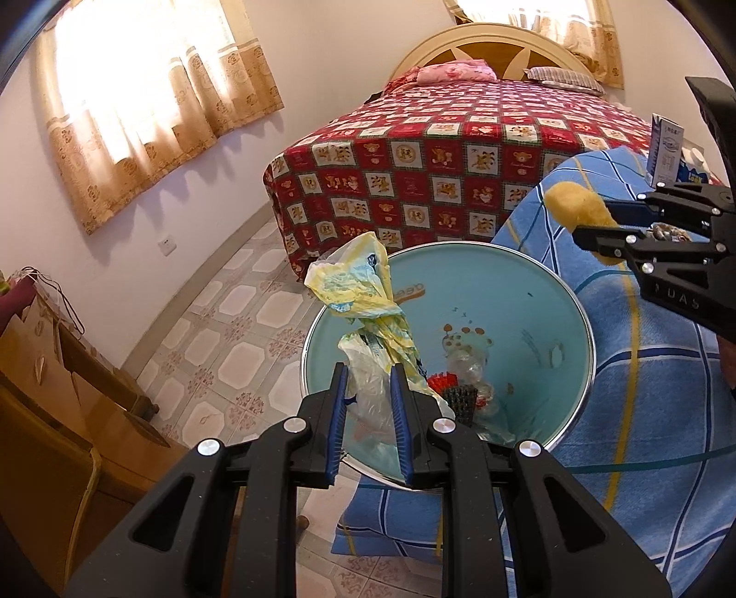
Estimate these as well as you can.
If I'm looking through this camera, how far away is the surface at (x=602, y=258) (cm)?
I'd estimate 14.1 centimeters.
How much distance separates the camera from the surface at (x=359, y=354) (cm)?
The depth is 12.0 centimeters.
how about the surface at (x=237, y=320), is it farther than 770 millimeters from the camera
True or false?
true
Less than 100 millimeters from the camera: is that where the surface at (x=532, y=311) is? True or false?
false
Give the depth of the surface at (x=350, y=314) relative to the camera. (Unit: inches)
Looks like 5.6 inches.
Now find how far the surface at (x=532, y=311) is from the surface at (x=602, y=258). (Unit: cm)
Roughly 10.2 centimeters.
